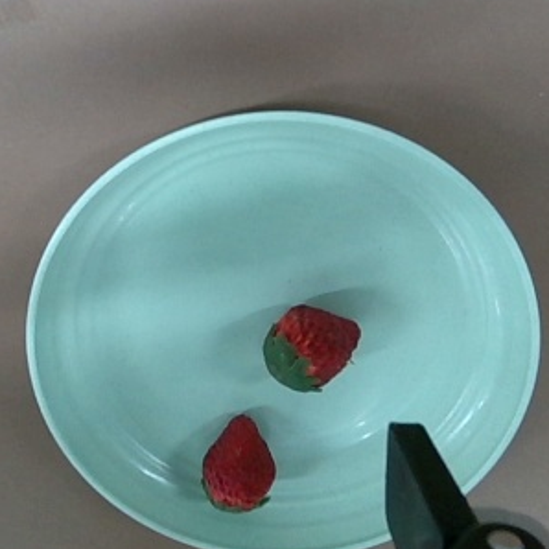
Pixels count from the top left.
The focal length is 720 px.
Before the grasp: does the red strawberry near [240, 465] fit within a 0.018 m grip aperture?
No.
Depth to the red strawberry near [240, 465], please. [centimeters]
29.4 cm.
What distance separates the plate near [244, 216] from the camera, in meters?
0.282 m.
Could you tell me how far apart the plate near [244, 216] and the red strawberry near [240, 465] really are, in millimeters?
104 mm.
